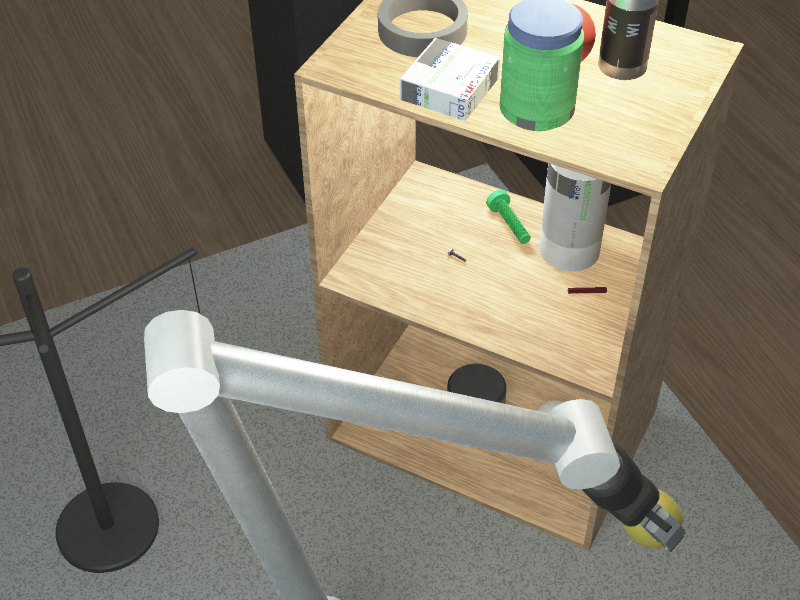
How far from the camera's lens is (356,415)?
1.043m

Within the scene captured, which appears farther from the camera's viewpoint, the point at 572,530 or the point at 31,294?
the point at 572,530

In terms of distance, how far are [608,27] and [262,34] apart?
1.775 m

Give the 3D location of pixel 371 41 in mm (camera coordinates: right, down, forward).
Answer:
(-30, -276, 1305)

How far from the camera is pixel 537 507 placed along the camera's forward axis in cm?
164.9

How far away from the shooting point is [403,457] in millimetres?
1706

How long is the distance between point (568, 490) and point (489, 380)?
196 mm

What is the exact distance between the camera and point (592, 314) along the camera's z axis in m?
1.462

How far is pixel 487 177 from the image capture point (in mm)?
2113

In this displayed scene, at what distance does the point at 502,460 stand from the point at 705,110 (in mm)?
654

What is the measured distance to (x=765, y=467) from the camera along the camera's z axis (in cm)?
250.3

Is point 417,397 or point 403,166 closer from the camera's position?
point 417,397

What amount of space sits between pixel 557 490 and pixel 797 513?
96.8 cm

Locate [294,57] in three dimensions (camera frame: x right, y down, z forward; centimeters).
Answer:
(-23.3, -53.6, 269.9)

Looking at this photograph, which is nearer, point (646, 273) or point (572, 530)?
point (646, 273)

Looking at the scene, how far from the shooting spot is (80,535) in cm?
161.9

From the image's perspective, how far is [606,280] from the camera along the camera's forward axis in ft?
4.919
